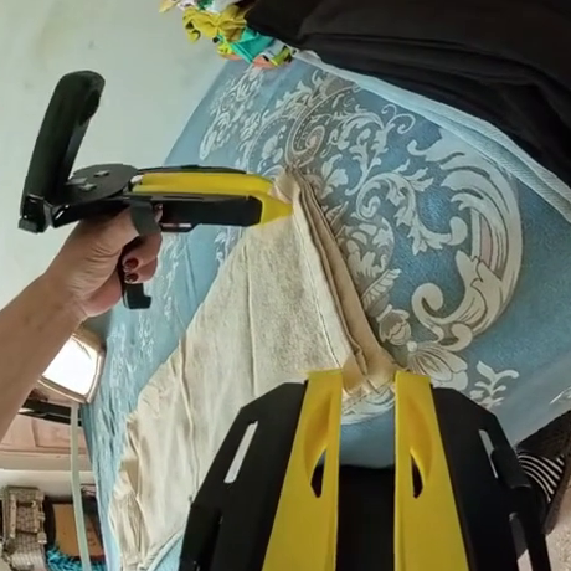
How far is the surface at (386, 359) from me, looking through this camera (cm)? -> The camera is 23.4 centimetres from the surface at (386, 359).
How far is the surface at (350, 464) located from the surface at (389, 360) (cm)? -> That's roughly 12.6 centimetres.
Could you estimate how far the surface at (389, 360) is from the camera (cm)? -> Close to 23.5 centimetres.
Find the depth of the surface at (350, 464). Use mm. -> Close to 288 millimetres.
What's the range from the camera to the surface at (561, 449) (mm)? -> The camera is 502 millimetres from the surface at (561, 449).
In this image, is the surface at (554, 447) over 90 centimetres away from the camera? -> no
